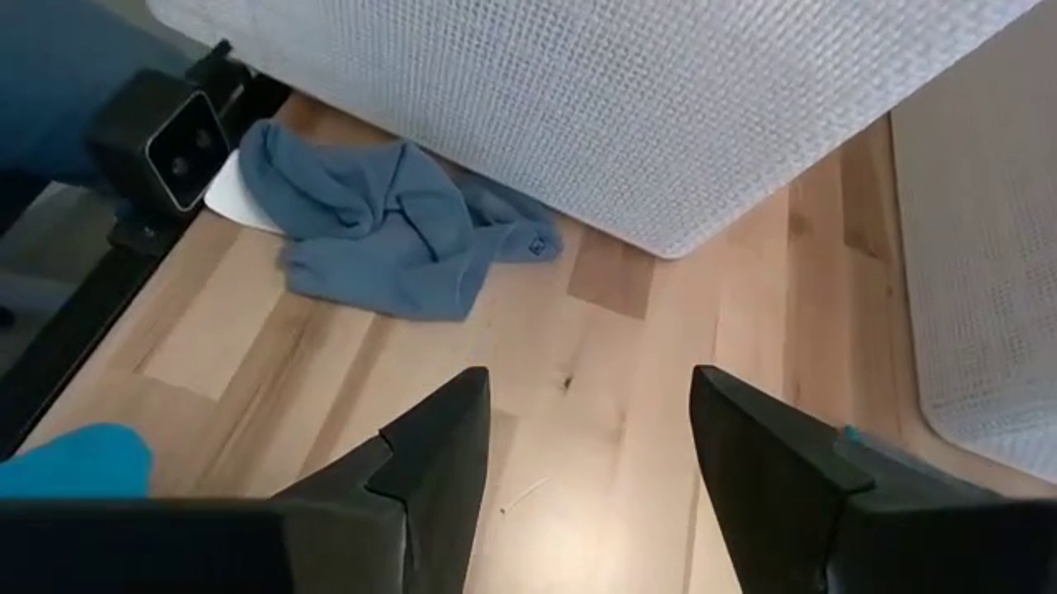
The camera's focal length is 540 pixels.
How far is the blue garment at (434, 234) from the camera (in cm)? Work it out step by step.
Physical size ≈ 15.0 cm
Edge pixels: (259, 205), (557, 255)
Size in the image = √((557 - 259)² + (255 - 205)²) = 302 px
Distance from the camera = focal length · physical size / size in the image = 540 · 15.0 / 302 = 26.8 cm
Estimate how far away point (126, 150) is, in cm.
20.7
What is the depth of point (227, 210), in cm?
25.7
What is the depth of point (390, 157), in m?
0.25
